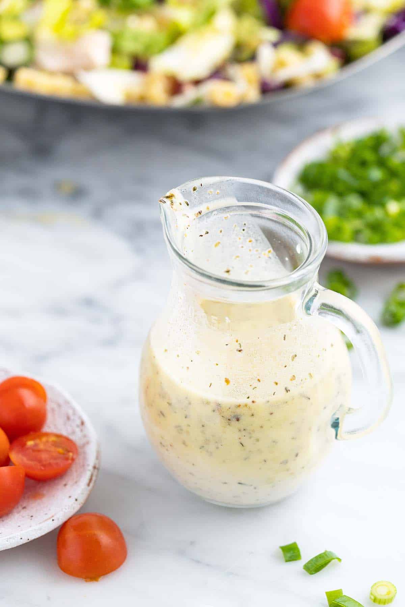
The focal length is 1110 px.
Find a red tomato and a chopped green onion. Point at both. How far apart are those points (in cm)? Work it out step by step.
Red tomato: at (90, 546), depth ≈ 43.8 cm
Chopped green onion: at (320, 562), depth ≈ 45.1 cm
Offset in the image plane ≈ 9.2 cm
Depth offset = 45.1 − 43.8 = 1.3 cm
Total distance = √(offset in the image plane² + depth offset²) = √(9.2² + 1.3²) = 9.3 cm
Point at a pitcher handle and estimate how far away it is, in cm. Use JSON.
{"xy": [366, 358], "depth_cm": 42.2}
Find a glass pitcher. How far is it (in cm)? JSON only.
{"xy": [252, 347], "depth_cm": 41.9}
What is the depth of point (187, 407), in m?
0.43
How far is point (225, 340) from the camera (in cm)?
42.1
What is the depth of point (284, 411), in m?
0.42
